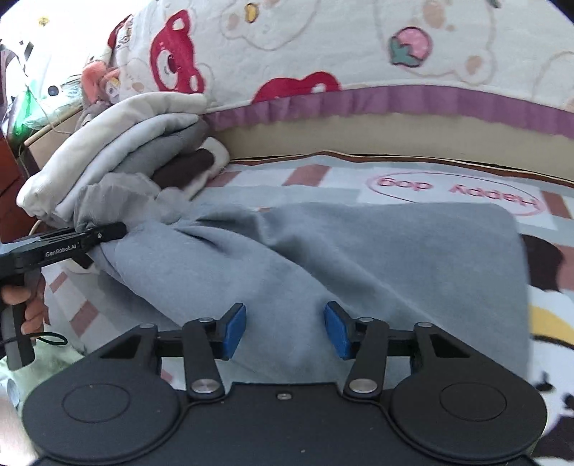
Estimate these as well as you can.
**Question:** How far into the scene is the spot at [365, 113], counting from the camera, in centimeters?
**Answer:** Its depth is about 39.6 centimetres.

**Question:** For this image, is the camera closer to the spot at [224, 425] or not, when compared with the spot at [442, 86]?
**Answer:** yes

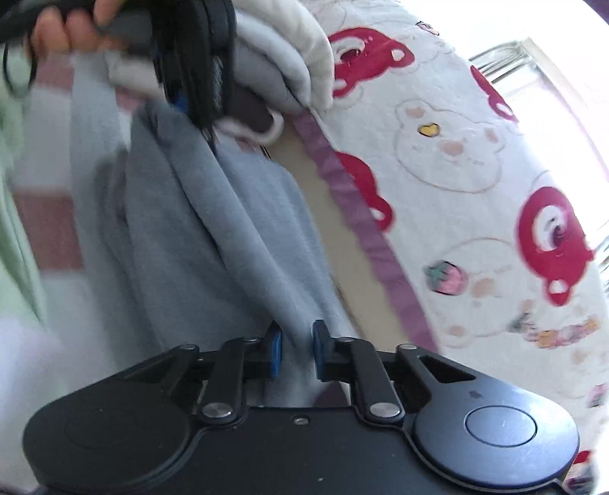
**Question:** How far into the scene is the spot at [458, 199], counting from the camera, in centimeters?
**Answer:** Its depth is about 45.3 centimetres.

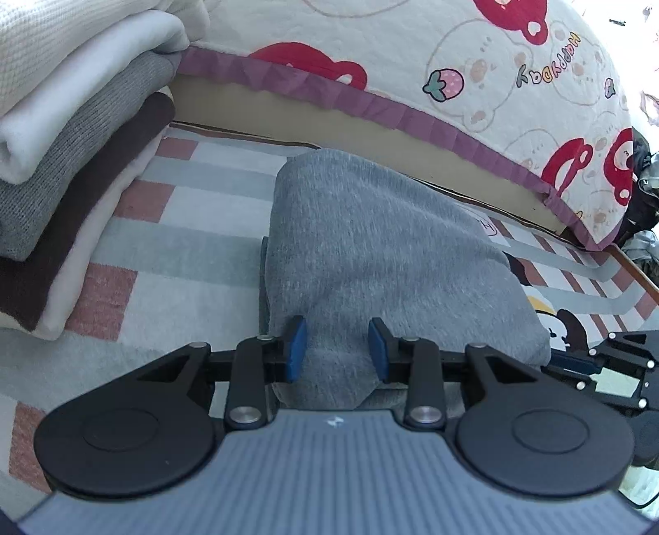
**Question:** How far into the scene is the spot at [310, 103], counting from the camera, in centimeters?
**Answer:** Its depth is about 44.7 centimetres.

